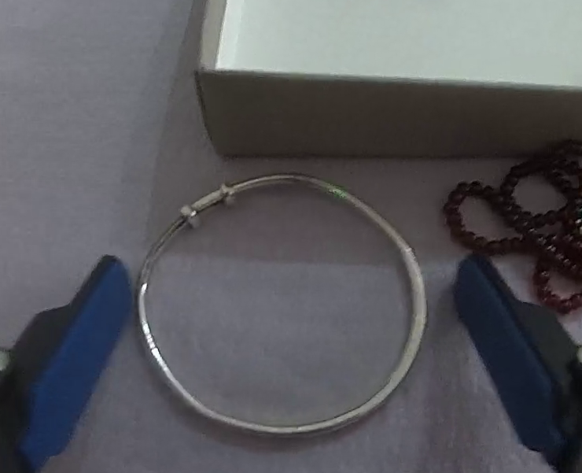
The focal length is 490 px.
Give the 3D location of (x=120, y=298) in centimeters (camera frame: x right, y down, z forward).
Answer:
(-4.1, 1.6, 11.1)

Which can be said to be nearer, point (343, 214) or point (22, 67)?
point (343, 214)

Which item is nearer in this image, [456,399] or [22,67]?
[456,399]

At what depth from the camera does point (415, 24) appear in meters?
0.164

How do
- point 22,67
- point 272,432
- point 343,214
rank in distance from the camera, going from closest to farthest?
point 272,432 < point 343,214 < point 22,67

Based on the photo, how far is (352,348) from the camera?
116mm

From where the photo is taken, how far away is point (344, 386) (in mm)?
112

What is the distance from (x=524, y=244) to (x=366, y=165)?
0.051 metres

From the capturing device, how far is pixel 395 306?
120mm

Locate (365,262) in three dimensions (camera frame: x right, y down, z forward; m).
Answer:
(0.019, 0.007, 0.126)

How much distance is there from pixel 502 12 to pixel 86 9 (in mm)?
175

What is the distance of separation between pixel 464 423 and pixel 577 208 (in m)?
0.068

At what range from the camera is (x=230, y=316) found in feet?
0.395

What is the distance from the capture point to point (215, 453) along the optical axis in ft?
0.347

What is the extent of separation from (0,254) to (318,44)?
127 mm

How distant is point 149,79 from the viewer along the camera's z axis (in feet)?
0.510

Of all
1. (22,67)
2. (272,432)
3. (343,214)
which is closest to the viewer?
(272,432)

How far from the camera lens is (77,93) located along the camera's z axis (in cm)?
15.4

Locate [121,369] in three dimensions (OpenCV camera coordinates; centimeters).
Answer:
(-4.2, 3.5, 11.4)

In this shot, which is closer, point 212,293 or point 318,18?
point 212,293

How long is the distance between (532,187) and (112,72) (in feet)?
0.481

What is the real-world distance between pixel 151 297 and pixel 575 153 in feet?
0.419

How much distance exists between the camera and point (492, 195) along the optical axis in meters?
0.130
